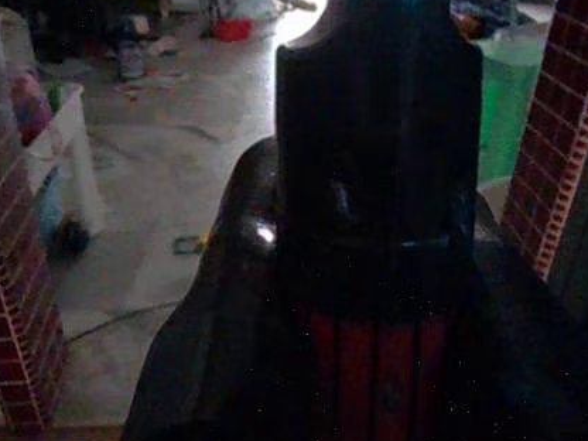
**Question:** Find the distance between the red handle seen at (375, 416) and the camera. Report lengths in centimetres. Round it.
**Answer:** 7 centimetres

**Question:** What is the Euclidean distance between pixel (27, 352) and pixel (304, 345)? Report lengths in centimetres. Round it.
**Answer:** 97 centimetres

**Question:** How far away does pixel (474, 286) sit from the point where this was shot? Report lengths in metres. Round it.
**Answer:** 0.07 metres

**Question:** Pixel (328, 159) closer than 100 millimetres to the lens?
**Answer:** Yep

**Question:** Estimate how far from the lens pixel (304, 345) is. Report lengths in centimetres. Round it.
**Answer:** 7 centimetres

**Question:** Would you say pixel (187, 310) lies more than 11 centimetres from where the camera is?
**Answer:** Nope

